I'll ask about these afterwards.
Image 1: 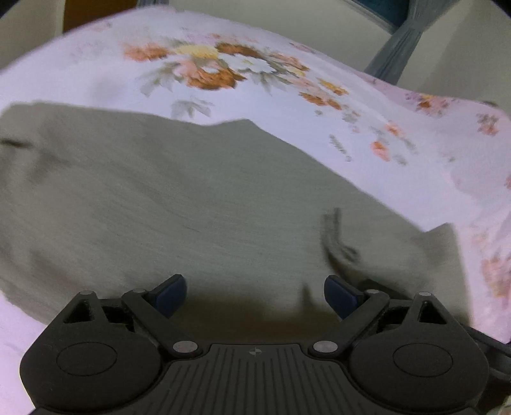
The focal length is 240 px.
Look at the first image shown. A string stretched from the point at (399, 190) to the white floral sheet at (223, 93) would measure 34 cm.
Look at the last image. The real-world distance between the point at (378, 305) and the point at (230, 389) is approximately 7 cm.
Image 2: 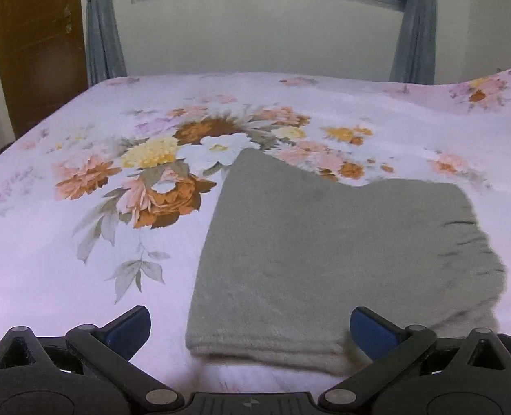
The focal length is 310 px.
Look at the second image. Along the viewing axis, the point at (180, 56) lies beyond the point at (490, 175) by 117 cm.
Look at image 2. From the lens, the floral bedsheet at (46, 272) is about 28 cm away.
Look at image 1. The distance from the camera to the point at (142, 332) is 7 cm.
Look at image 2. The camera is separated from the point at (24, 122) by 178 cm.
